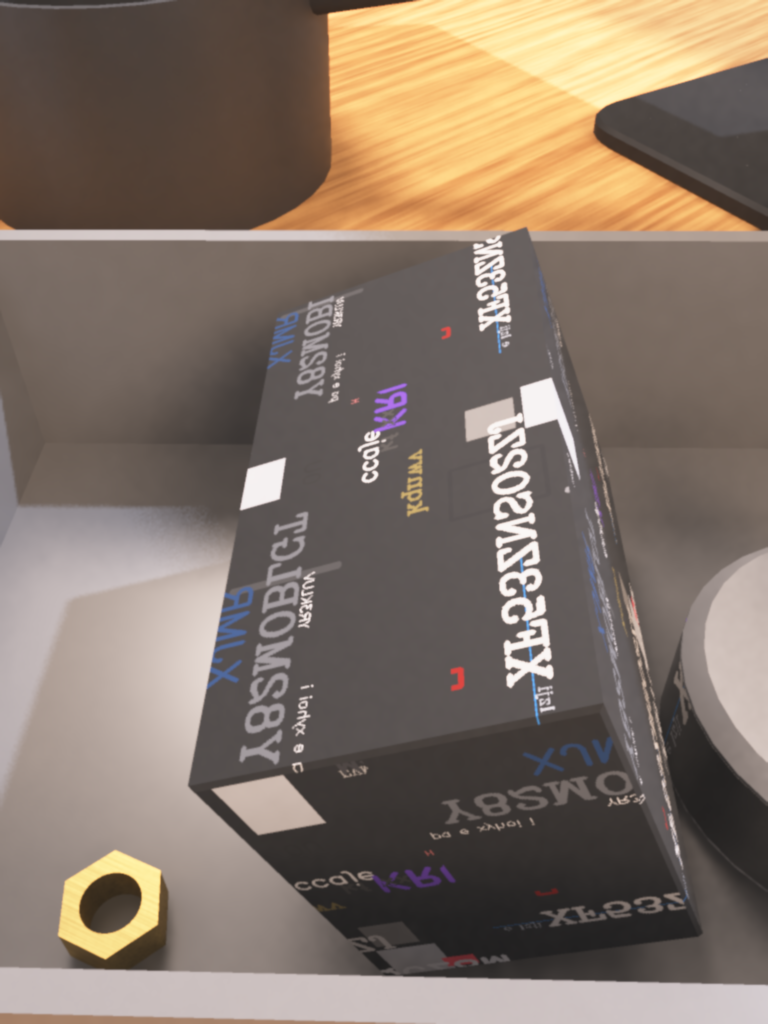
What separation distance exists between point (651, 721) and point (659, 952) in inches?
1.91

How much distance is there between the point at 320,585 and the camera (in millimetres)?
163

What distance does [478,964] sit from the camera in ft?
0.61

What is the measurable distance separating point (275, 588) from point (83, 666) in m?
0.10

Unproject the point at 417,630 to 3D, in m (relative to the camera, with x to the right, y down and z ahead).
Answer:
(0.005, 0.018, 0.147)

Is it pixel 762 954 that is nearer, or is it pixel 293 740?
pixel 293 740

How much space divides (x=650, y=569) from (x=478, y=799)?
0.14 metres

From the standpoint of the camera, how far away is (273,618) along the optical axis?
0.530ft

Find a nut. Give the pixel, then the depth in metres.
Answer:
(102, 889), 0.201 metres

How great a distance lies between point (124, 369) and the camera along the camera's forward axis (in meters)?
0.29

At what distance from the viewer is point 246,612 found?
16.5cm

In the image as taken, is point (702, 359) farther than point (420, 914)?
Yes

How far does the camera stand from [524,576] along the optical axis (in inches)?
5.77

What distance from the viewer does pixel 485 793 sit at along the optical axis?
0.14 m

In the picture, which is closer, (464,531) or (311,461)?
(464,531)

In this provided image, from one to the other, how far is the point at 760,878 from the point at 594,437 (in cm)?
11.0

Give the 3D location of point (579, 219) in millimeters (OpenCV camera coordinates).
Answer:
(85, -127, 421)

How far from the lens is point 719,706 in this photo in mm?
197
